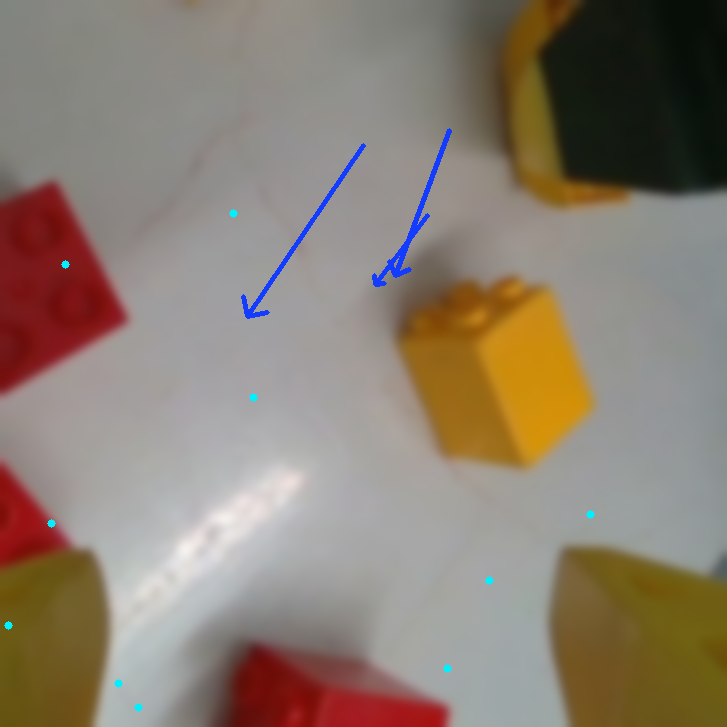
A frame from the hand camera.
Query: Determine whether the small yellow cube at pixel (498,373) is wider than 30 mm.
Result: Yes.
